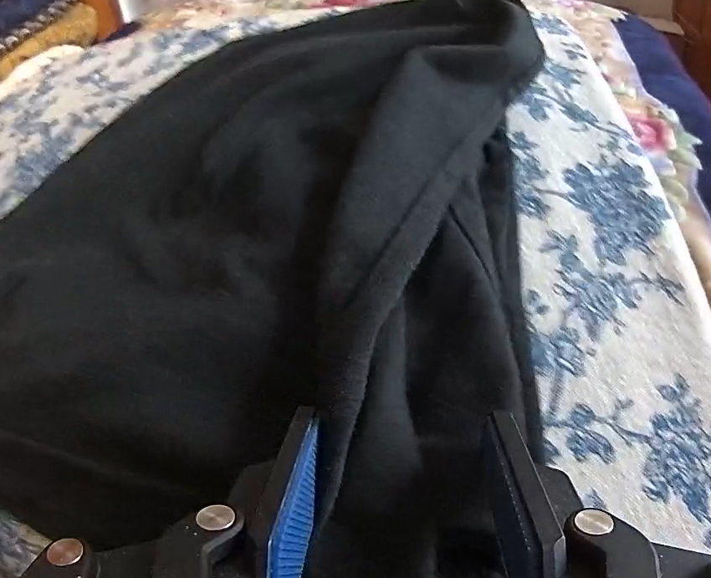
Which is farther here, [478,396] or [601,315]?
[601,315]

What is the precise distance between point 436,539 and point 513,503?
0.040 m

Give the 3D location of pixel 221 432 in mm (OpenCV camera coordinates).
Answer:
(-35, 37, 128)

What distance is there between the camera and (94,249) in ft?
0.599

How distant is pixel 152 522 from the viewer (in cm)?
12.3

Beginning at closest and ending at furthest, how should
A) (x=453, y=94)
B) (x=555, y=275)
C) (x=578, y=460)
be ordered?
1. (x=578, y=460)
2. (x=555, y=275)
3. (x=453, y=94)

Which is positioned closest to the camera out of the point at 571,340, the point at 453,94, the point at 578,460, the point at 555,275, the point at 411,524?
the point at 411,524

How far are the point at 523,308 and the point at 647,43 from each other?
119.5 cm

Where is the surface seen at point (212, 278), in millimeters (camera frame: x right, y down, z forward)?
(-45, -3, 159)

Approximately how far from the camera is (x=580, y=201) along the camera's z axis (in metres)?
0.213

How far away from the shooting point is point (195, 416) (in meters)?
0.131

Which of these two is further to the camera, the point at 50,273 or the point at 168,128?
the point at 168,128

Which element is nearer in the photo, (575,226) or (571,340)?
(571,340)

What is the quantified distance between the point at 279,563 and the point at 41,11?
60.8 centimetres

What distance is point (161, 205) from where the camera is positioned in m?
0.193

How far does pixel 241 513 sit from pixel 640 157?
0.803 ft

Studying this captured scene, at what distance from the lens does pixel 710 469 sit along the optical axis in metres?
0.126

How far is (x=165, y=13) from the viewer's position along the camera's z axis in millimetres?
1302

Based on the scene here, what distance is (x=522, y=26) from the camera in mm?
230

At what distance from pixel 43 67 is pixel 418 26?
0.470 metres

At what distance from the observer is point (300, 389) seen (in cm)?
13.4

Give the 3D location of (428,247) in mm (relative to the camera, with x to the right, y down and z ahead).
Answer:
(24, -14, 170)
